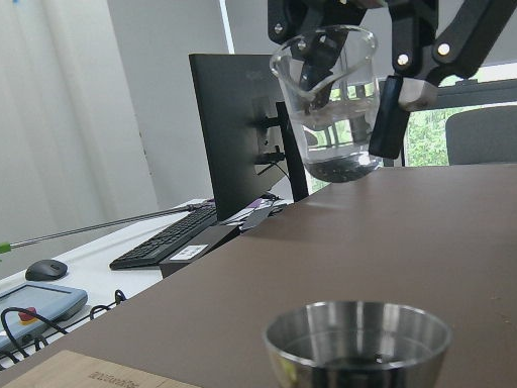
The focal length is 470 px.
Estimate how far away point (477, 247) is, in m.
0.723
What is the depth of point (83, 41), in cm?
216.8
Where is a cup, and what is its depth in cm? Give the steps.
Pixel: (322, 68)
Edge pixels: (322, 28), (331, 181)
Apparent span = sqrt((331 - 322)^2 + (181 - 28)^2) = 153 px
True span ≈ 7.5 cm
Depth = focal length * true span / apparent span = 470 * 7.5 / 153 = 23.0 cm
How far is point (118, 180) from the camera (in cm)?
240.7
